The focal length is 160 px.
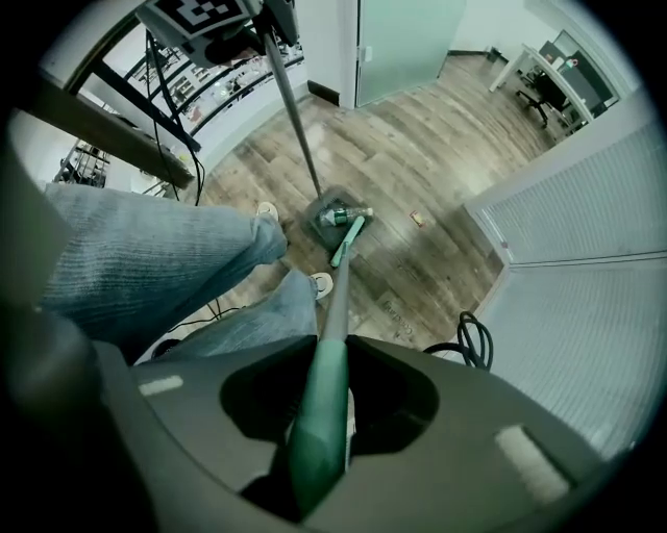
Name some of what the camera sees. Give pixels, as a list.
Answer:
- long green broom stick (318, 417)

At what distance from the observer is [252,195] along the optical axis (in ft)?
2.64

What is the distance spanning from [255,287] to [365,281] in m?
0.56

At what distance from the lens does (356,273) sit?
0.75 meters

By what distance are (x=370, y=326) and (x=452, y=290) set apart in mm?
482

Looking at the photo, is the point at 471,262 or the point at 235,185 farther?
the point at 235,185

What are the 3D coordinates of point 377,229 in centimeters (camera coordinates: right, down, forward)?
(21.5, -15.0, 75.8)

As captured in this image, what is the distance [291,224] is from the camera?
0.78 m

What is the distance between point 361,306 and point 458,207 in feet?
2.56

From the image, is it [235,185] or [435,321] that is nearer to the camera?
[435,321]

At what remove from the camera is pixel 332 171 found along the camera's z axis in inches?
31.03

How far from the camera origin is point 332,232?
2.519 ft

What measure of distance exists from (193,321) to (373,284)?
1.14 metres

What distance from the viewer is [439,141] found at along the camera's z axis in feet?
2.54

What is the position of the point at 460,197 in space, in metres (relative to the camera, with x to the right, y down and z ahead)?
(0.736, -0.367, 0.746)

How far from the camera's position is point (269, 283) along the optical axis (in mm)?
770

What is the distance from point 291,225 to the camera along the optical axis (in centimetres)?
78.1
